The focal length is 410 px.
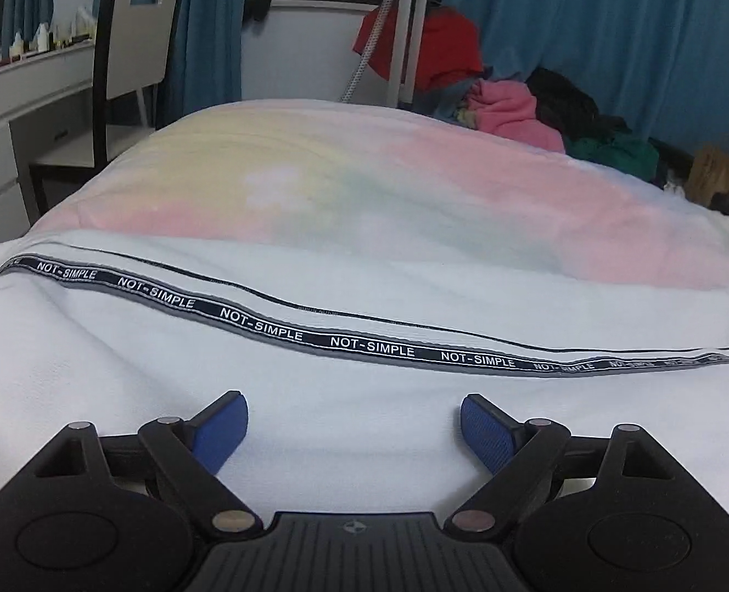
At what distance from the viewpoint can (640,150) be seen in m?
1.075

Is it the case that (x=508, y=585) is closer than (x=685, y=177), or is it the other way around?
(x=508, y=585)

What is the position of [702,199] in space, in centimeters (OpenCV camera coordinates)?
(136.1, -38.9, 119.6)

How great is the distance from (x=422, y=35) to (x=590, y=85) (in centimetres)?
82.7

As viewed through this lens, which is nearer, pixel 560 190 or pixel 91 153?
pixel 560 190

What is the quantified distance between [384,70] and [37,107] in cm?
113.8

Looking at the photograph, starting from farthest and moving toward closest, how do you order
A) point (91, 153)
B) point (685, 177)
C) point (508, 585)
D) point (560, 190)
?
point (685, 177), point (91, 153), point (560, 190), point (508, 585)

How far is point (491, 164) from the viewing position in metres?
0.526

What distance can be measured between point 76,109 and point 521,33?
6.496ft

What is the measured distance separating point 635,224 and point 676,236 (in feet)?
0.254

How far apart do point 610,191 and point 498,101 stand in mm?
915

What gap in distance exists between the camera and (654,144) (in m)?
1.425

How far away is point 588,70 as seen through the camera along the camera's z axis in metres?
1.368

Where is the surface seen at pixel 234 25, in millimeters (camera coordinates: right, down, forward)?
(-540, -1140, 1391)

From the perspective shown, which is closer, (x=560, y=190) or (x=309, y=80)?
(x=560, y=190)

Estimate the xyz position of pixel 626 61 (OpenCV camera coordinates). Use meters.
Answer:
(1.137, -1.017, 1.290)

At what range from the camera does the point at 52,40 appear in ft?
3.276

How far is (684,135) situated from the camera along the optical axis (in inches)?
54.67

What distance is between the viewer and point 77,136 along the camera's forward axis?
1.251 metres

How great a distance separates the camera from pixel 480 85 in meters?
1.296

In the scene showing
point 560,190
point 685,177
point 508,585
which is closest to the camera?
point 508,585

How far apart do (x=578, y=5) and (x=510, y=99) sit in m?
0.641

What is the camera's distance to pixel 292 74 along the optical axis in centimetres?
160.1
